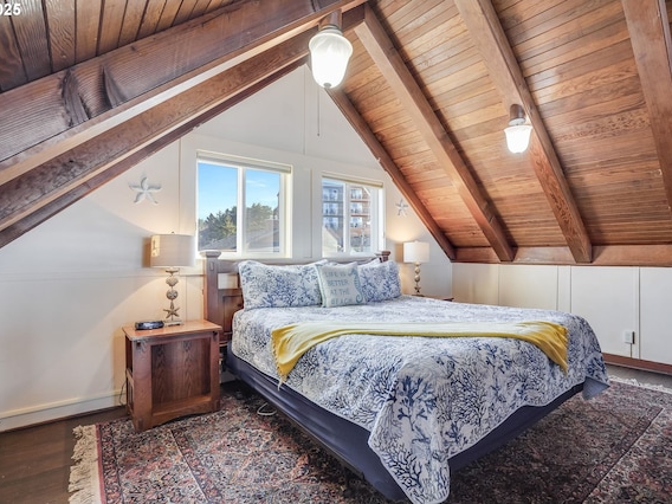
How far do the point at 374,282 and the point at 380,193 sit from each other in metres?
1.47

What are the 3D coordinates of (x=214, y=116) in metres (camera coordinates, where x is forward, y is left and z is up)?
(3.27, 1.07, 1.19)

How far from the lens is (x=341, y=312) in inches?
113

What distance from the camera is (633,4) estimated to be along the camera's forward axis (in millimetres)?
2114

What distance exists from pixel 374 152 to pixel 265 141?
147 centimetres

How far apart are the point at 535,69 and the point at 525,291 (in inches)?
108

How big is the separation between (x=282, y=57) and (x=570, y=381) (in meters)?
2.73

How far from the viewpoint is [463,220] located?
476 centimetres

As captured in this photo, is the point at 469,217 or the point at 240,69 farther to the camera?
the point at 469,217

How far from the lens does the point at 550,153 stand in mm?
3279

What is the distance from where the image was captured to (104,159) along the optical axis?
69.0 inches

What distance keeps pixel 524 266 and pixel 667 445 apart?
8.82ft

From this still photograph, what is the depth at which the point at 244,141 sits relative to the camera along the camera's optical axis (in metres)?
3.49

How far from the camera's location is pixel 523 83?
297 cm

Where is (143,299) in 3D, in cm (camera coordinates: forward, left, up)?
(297, 153, -38)

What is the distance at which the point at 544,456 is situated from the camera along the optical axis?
6.87 feet

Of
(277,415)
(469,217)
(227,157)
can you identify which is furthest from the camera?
(469,217)

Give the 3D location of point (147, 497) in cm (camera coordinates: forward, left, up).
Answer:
(178, 90, -117)

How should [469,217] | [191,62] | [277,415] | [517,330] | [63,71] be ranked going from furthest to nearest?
[469,217] → [277,415] → [517,330] → [191,62] → [63,71]

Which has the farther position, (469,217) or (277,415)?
(469,217)

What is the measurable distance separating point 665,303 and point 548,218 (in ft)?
4.38

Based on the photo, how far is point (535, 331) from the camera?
6.80ft

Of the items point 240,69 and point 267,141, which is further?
point 267,141
